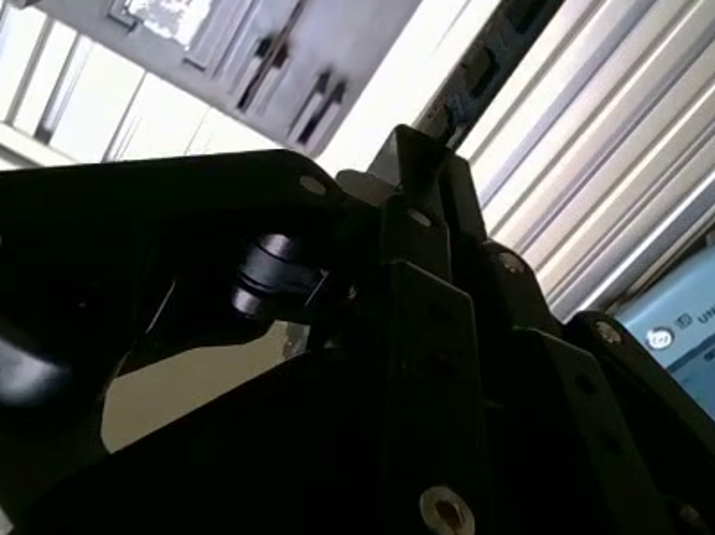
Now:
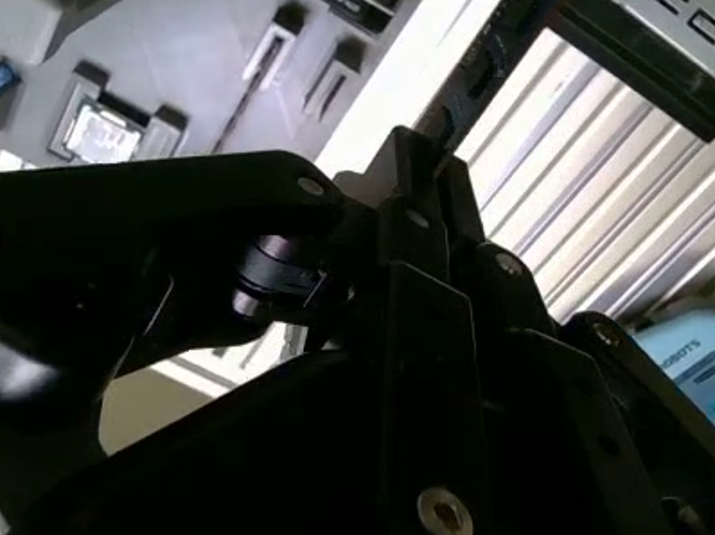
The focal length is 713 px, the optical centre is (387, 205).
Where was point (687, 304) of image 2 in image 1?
out of view
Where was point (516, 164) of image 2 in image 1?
[621, 37]
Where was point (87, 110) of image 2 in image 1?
out of view
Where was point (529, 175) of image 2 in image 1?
[634, 49]
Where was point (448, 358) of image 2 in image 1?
on the gripper
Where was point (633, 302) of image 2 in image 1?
out of view
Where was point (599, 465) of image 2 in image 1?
on the gripper
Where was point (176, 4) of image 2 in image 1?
out of view
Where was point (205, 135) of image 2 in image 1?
out of view
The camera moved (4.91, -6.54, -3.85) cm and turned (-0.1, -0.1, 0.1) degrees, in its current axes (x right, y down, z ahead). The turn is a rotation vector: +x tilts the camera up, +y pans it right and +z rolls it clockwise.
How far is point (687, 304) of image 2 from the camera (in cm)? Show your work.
Same point in image 1: out of view, so can't triangulate
Depth by eye ≈ 43.5 cm
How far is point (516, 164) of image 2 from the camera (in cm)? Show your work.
Same point in image 1: (621, 37)
Lens distortion: small
Without the rotation = (621, 37) rotated by (0.1, 0.1, -0.1) degrees = (622, 35)
Disparity in y = 35 − 164 = -129 px
Pixels from centre = 35 − 205 = -170 px
Depth = (focal length × move down − pixels from centre × move ahead) / disparity = (713 × (-6.54) − (-170) × (-3.85)) / (-129) = (-4663.02 − 654.5) / (-129) = -5317.52 / (-129) = 41.2 cm
